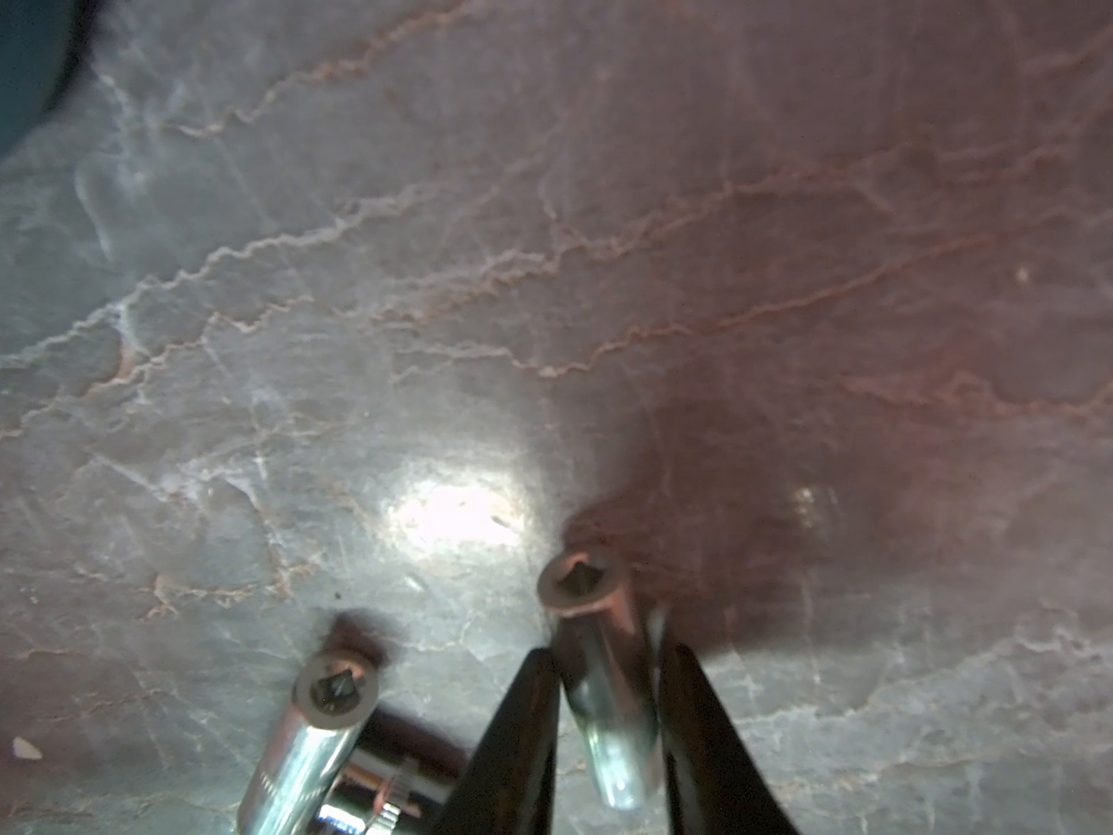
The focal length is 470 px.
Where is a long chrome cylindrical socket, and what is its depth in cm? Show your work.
Position in the image: (599, 645)
Endpoints: (565, 691), (649, 668)
Apparent span = √((649 - 565)² + (691 - 668)²) = 87 px
True span ≈ 1.6 cm
Distance from the camera = focal length × true span / apparent span = 470 × 1.6 / 87 = 8.6 cm
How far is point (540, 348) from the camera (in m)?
0.079
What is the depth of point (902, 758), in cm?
10.5
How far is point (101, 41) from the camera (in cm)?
6.8
